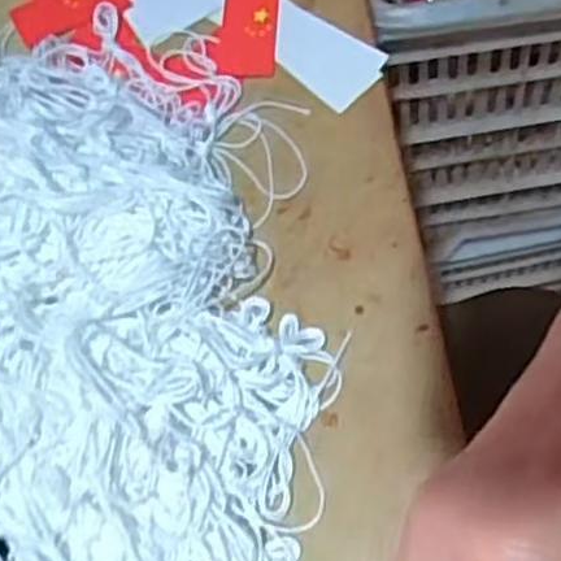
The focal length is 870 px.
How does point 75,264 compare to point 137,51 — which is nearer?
point 75,264

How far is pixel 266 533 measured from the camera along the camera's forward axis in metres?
0.316

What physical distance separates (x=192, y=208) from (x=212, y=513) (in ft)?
0.376

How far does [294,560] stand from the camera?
1.032ft

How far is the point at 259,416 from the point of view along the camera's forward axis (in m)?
0.327

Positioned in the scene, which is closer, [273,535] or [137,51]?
[273,535]

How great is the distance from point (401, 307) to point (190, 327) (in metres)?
0.080

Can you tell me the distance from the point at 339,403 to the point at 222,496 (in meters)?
0.053

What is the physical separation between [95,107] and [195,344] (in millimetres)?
111

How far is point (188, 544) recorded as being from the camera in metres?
0.309

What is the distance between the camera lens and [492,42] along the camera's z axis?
506mm

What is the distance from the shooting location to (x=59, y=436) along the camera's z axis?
1.022ft

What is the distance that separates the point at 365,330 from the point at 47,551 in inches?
5.18

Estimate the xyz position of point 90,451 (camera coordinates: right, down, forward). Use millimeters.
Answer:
(-61, 55, 305)

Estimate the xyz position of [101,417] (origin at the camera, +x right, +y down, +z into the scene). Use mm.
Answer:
(-58, 45, 306)

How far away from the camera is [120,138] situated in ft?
1.177

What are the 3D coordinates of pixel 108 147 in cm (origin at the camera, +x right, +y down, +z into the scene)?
(-6.7, -5.3, 35.5)

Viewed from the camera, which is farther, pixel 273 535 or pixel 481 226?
pixel 481 226

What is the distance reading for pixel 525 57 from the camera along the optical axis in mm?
536

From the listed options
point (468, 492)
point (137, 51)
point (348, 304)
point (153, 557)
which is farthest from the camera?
point (137, 51)

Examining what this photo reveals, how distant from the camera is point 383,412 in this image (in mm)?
326

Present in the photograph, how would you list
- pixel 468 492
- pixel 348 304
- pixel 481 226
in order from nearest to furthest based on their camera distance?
pixel 468 492 < pixel 348 304 < pixel 481 226

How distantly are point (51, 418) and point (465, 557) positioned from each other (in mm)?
169
